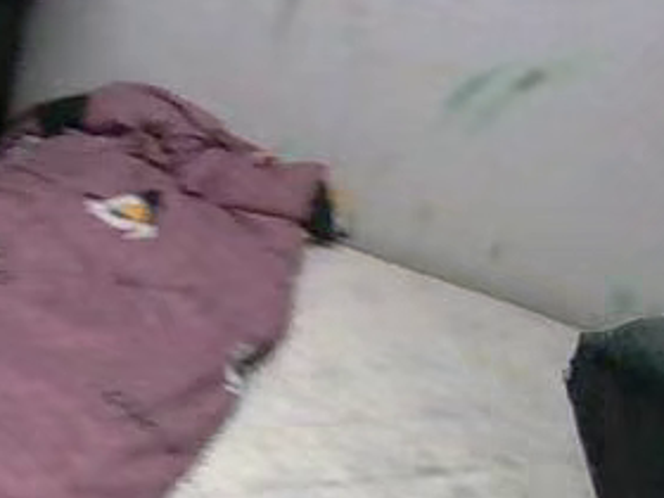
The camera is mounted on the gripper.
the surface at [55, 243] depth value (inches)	40.9
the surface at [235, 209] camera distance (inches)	51.4
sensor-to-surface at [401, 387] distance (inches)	42.0
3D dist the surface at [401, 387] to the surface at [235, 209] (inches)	14.8
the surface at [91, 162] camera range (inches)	49.7
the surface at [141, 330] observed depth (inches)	36.5
